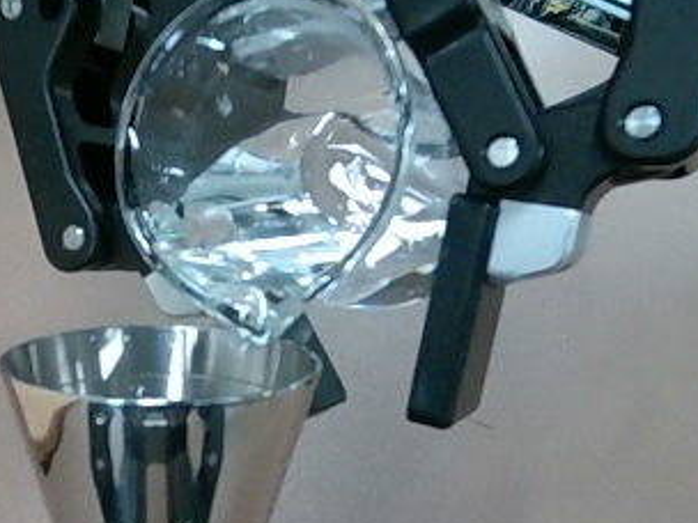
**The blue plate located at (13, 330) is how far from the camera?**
I can't answer that: there isn't a blue plate in the photo.

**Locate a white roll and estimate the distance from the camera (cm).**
There isn't a white roll in this view.

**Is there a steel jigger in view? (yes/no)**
yes

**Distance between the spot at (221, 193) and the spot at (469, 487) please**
22.7 cm

